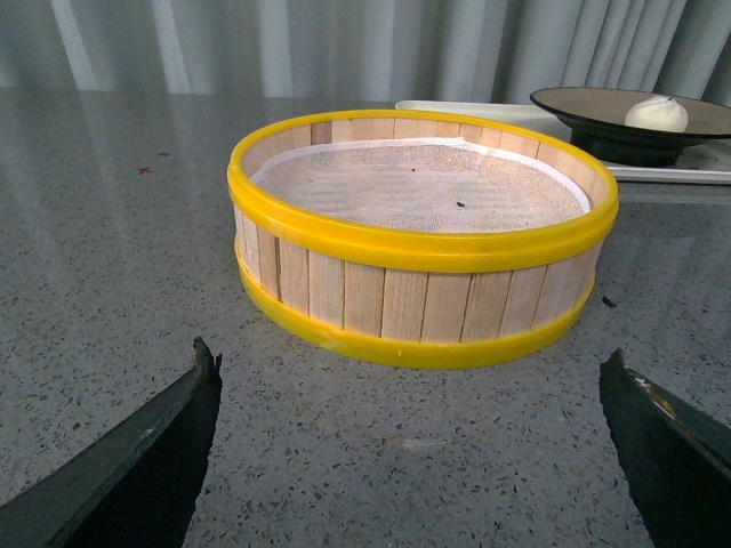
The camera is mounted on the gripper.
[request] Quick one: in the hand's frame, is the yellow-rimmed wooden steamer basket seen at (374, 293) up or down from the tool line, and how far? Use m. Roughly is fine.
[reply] down by 0.03 m
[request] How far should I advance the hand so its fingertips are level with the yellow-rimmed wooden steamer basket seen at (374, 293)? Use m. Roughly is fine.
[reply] 0.09 m
